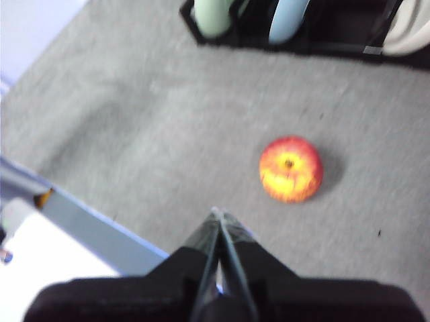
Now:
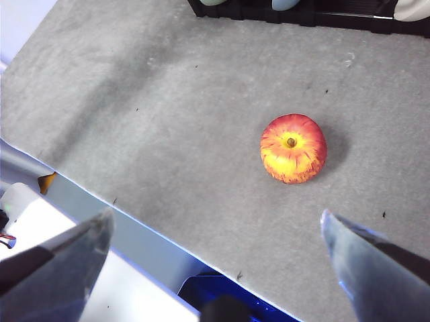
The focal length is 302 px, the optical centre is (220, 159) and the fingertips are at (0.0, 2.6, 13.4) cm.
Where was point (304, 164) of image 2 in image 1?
[302, 184]
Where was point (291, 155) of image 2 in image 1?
[288, 175]
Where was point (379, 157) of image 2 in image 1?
[373, 179]
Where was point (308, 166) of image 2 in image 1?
[305, 186]
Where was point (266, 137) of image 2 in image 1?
[265, 158]
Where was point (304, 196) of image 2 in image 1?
[302, 214]
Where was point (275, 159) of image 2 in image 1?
[273, 179]
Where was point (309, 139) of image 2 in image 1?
[306, 161]
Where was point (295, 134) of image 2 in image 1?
[293, 156]
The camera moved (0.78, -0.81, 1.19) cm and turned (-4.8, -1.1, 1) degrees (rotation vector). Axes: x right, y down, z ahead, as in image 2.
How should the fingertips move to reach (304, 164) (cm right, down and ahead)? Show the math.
In image 1: (302, 184)
Lens distortion: small
Without the rotation = (302, 184) rotated by (4.8, 1.1, -1) degrees = (308, 157)
Disparity in y = 157 - 164 = -7 px, too small to triangulate
Depth ~ 29.6 cm
Right of the camera = (x - centre x) * depth / focal length = (304 - 220) * 29.6 / 302 = 8.2 cm
Down from the camera = (y - centre y) * depth / focal length = (164 - 159) * 29.6 / 302 = 0.5 cm
Offset = (right, down, depth) - fingertips = (8.2, 0.5, 29.6) - (0.0, 2.6, 13.4) = (8.2, -2.1, 16.2) cm
Between the fingers? no
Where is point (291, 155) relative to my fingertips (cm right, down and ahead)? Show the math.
In image 1: (288, 175)
Lens distortion: small
Without the rotation = (288, 175) rotated by (4.8, 1.1, -1) degrees = (294, 148)
Disparity in y = 148 - 155 = -7 px, too small to triangulate
Depth ~ 30.0 cm
Right of the camera = (x - centre x) * depth / focal length = (291 - 220) * 30.0 / 302 = 7.1 cm
Down from the camera = (y - centre y) * depth / focal length = (155 - 159) * 30.0 / 302 = -0.4 cm
Offset = (right, down, depth) - fingertips = (7.1, -0.4, 30.0) - (0.0, 2.6, 13.4) = (7.1, -3.0, 16.6) cm
Between the fingers? no
